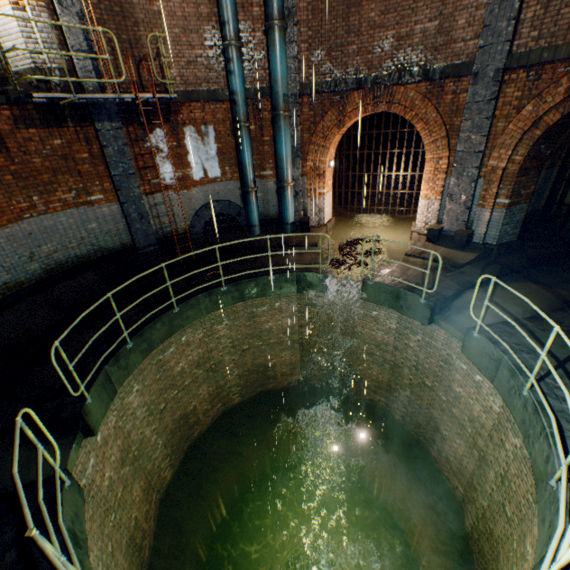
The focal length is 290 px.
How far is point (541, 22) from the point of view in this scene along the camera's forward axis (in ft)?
20.8

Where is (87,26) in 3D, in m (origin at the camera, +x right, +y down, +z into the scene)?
(-4.80, -6.28, 7.01)

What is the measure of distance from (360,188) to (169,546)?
18.4 metres

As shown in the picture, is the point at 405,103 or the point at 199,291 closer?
the point at 199,291

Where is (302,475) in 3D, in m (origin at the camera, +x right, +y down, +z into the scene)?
(0.83, 9.02, 13.62)

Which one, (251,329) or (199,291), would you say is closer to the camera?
(199,291)

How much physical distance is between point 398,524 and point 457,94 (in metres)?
15.2

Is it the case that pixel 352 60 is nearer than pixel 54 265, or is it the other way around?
pixel 54 265

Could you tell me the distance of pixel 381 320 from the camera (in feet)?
28.1

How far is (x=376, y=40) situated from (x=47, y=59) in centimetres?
850

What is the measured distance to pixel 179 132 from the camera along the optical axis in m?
9.11

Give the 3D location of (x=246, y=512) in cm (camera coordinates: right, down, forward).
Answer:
(-167, 989, 1249)

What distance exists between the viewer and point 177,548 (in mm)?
8749

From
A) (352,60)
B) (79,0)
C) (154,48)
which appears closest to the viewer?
(79,0)

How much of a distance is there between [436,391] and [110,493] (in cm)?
797

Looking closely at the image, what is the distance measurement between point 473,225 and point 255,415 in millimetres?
10115

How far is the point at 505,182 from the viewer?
781 cm

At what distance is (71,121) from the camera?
7.45m

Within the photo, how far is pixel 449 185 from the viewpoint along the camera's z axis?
8.64 m

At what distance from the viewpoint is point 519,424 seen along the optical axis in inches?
183

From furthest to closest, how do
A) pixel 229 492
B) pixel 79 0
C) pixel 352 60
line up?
pixel 229 492
pixel 352 60
pixel 79 0

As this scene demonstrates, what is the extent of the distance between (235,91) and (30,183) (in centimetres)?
606

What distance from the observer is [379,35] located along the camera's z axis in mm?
8182
